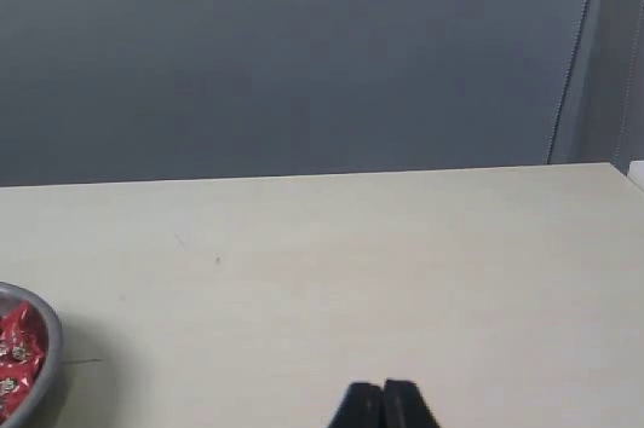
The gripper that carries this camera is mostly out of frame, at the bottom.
Q: How far forward along the tool axis does the steel bowl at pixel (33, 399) sit relative to the gripper's fingertips?
(A) 40.6 cm
(B) 18.5 cm
A: (B) 18.5 cm
Q: Could you tell me how far to the left or right the steel bowl is from the fingers?
(A) 19.1 cm to the right
(B) 19.1 cm to the left
A: (B) 19.1 cm to the left
